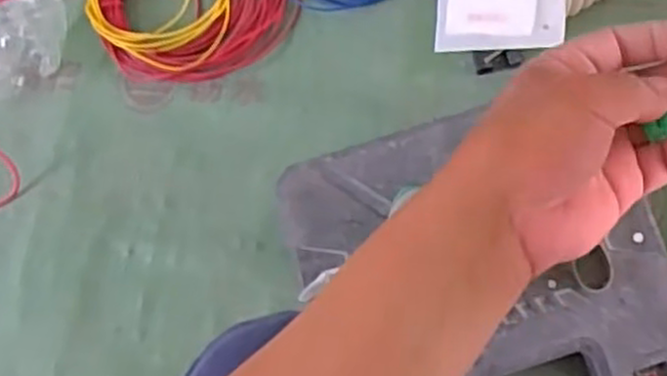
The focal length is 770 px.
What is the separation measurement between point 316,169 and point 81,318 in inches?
10.73

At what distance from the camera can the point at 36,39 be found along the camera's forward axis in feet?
2.536

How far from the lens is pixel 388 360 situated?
0.295 metres

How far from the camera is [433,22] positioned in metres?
0.730

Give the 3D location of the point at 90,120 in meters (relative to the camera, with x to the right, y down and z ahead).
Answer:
(-0.236, -0.068, 0.785)

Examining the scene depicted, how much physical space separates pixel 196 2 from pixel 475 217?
55.1 centimetres

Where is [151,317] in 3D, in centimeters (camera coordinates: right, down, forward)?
(-16.3, 11.7, 74.2)

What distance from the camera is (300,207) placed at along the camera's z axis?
644 millimetres

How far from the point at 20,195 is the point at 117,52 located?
16.3 cm

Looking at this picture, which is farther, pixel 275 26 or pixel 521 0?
pixel 275 26

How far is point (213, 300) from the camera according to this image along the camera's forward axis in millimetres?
730

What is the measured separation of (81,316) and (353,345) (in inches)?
20.40

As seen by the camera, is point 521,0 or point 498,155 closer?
point 498,155

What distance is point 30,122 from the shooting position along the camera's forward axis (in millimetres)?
795

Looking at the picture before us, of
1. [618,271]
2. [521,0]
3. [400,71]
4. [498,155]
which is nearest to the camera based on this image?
[498,155]

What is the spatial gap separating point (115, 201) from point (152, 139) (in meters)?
0.068

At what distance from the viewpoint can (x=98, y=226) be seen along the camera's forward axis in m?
0.761

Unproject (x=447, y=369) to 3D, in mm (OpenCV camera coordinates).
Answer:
(46, 71, 306)

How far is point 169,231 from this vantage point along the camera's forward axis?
74.9 cm

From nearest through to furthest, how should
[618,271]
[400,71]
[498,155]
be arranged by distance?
[498,155]
[618,271]
[400,71]

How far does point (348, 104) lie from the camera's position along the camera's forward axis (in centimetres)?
74.4

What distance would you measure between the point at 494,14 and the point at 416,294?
1.447 feet
